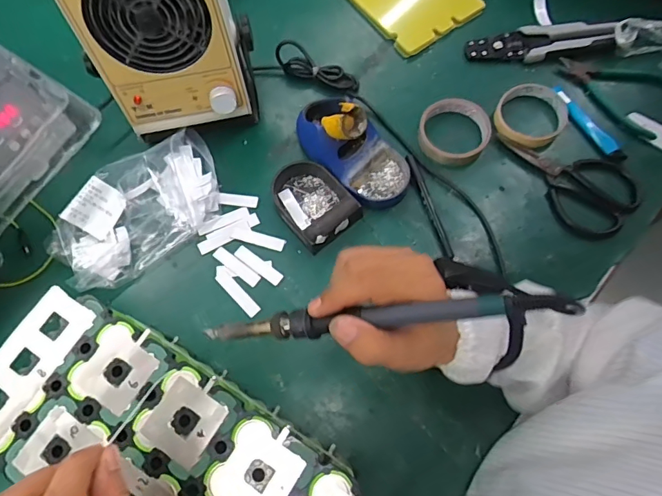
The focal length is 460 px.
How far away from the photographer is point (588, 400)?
0.330 metres

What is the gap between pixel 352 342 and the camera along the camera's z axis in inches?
11.43

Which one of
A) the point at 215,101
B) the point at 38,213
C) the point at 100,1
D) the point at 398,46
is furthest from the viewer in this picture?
the point at 398,46

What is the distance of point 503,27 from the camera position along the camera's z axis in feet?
1.999

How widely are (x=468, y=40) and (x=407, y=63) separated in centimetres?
8.7

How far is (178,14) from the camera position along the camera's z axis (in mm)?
439

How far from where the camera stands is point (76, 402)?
356 mm

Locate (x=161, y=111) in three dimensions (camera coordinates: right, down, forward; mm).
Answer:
(-192, -155, 522)

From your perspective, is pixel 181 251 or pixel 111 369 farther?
pixel 181 251

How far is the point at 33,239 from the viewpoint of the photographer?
0.553m

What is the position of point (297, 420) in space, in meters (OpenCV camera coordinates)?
(-0.035, 0.178, 0.477)

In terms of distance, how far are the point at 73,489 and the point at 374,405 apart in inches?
11.85

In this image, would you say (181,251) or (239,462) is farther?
(181,251)

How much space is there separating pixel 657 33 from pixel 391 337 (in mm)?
591

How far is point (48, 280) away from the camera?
54.0cm

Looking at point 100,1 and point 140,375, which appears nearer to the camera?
point 140,375

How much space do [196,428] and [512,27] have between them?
1.970 ft

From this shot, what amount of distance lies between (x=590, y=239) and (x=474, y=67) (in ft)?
0.841

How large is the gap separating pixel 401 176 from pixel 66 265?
1.330 ft

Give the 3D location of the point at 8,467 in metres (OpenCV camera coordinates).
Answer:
(-0.241, 0.164, 0.341)

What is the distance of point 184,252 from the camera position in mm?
543

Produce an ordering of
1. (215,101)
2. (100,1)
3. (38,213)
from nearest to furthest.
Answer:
1. (100,1)
2. (215,101)
3. (38,213)

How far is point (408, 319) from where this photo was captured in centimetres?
29.1
